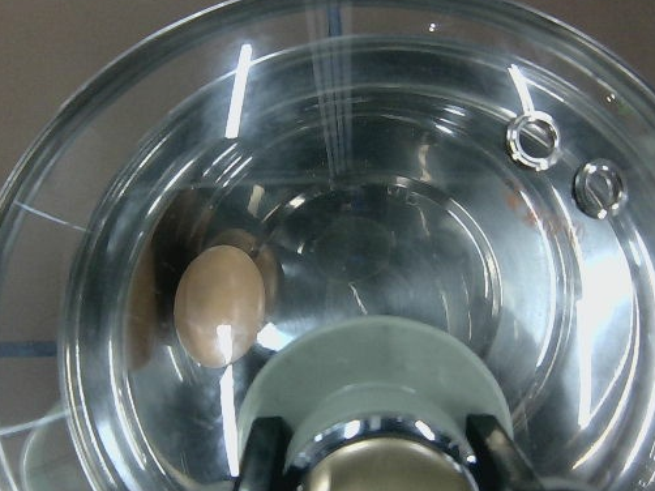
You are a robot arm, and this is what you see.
(1) What does the egg at 219,295 measure across?
Solution: 4.3 cm.
(2) Compute the depth of the lid at 418,152 in camera coordinates.
Solution: 25.5 cm.
(3) distance from camera to the egg at 219,295?
Solution: 25.8 cm.
(4) Can you measure the lid at 418,152 to the egg at 219,295?
Solution: 10.3 cm.
